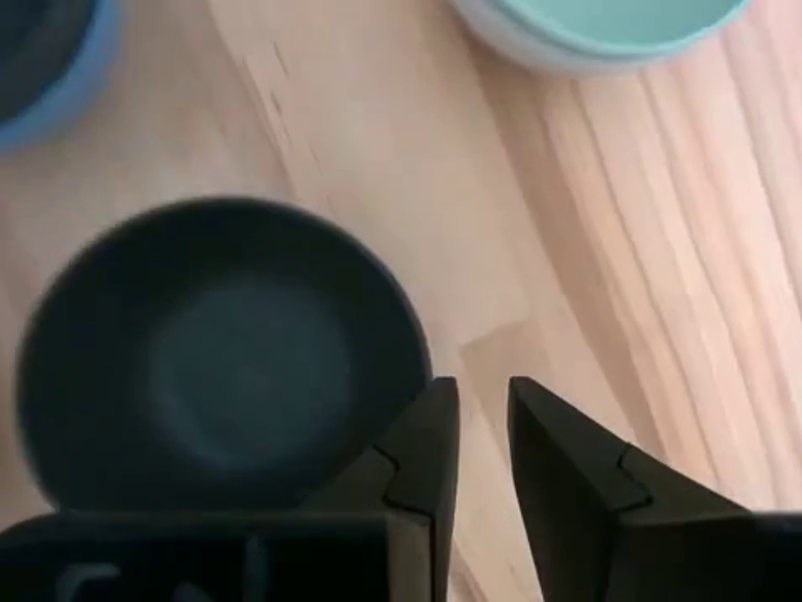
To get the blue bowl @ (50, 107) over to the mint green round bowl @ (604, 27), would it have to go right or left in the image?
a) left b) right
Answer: b)
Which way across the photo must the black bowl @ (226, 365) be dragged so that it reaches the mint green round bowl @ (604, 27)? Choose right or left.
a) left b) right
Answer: b)
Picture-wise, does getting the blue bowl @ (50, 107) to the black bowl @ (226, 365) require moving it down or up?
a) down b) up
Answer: a)
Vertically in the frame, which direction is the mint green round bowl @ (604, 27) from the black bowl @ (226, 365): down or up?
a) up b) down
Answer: a)
